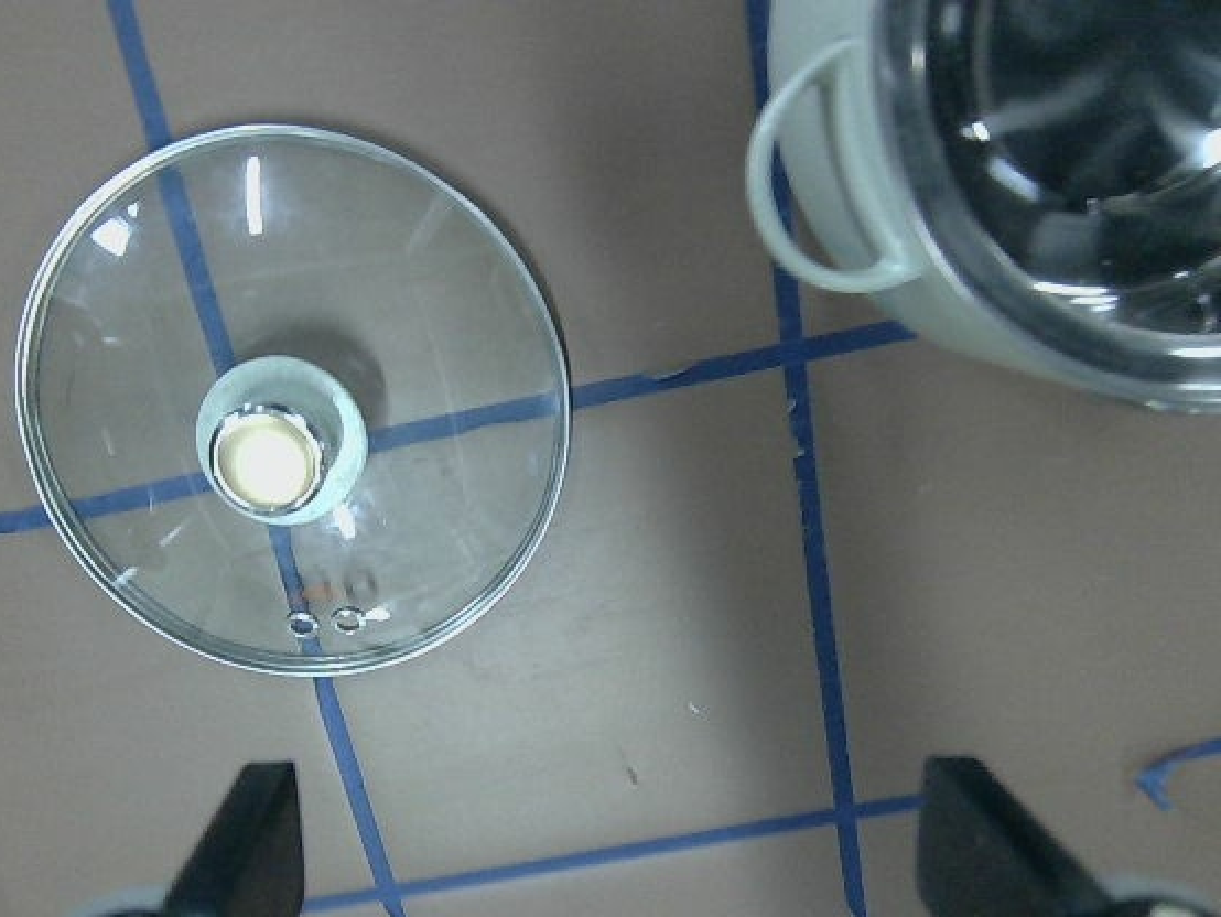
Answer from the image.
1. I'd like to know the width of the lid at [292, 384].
9.2 inches
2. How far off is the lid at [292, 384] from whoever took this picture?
15.7 inches
